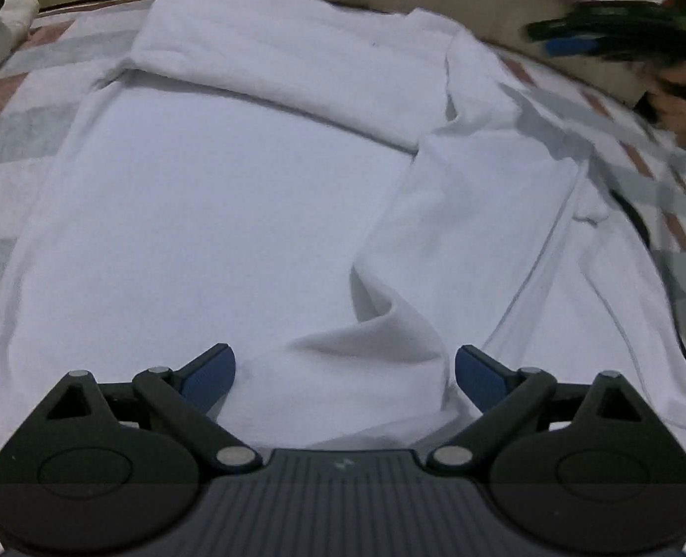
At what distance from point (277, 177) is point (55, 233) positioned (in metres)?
0.143

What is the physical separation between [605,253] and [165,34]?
41.8 cm

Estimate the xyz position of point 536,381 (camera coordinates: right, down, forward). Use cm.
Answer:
(5.3, 2.9, 9.1)

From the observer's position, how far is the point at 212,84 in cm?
24.1

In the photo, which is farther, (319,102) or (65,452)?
(319,102)

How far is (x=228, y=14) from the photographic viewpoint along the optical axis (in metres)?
0.286

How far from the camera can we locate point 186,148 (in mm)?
216

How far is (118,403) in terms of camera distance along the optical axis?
81 mm

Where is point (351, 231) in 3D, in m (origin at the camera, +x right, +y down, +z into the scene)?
(0.005, -0.026, 0.209)

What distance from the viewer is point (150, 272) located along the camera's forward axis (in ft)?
0.574

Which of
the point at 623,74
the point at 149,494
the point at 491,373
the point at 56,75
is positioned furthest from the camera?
the point at 623,74

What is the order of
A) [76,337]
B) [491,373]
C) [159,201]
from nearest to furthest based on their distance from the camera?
[491,373] < [76,337] < [159,201]

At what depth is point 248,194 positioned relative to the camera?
208mm

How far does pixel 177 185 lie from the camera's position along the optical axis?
0.202 m

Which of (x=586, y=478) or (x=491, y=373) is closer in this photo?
(x=586, y=478)

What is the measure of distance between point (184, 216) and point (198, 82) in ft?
0.408

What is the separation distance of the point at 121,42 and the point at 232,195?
268 millimetres

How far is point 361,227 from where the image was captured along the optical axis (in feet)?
0.692

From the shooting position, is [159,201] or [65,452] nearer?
[65,452]

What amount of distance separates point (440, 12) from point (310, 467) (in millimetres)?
528

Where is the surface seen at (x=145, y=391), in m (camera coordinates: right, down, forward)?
(-0.051, 0.029, 0.084)

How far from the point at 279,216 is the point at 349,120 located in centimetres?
9.8

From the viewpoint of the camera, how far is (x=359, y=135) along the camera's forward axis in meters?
0.252
